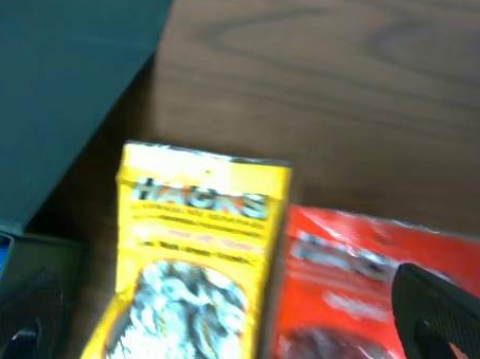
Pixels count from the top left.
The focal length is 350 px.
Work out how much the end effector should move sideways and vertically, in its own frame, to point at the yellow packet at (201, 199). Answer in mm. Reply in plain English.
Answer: Aligning the claw with the yellow packet at (201, 199) in the end effector's frame takes 14 mm left and 41 mm down.
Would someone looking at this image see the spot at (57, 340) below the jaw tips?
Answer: Yes.
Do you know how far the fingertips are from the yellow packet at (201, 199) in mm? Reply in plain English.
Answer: Measured from the fingertips, the yellow packet is 131 mm away.
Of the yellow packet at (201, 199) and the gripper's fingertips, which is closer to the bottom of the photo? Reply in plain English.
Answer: The gripper's fingertips are nearer the bottom of the photo than the yellow packet at (201, 199).
